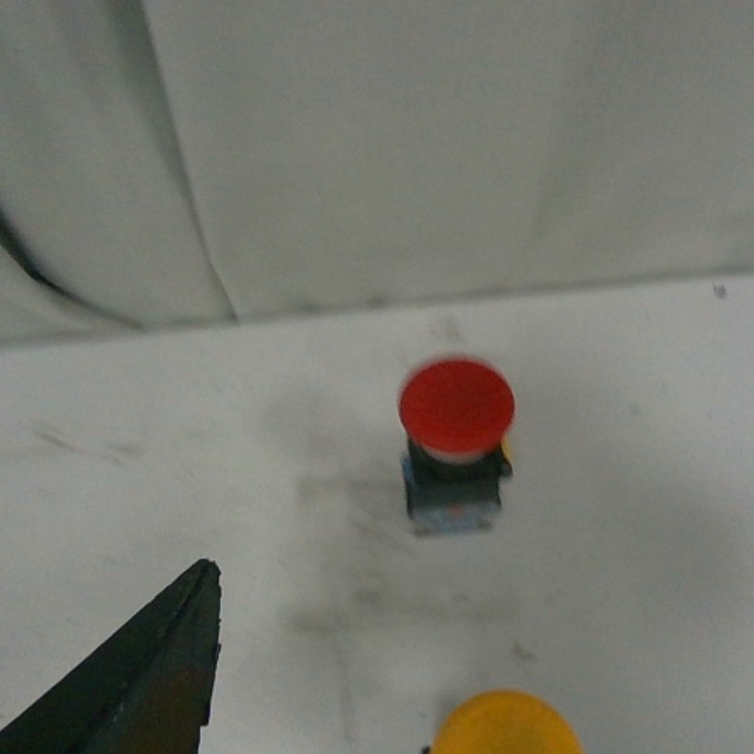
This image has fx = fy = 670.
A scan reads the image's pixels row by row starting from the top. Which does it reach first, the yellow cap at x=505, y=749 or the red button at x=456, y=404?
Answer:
the red button
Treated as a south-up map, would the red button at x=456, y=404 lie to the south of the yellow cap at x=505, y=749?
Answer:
yes
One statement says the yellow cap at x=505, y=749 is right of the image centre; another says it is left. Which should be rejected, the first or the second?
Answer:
the second
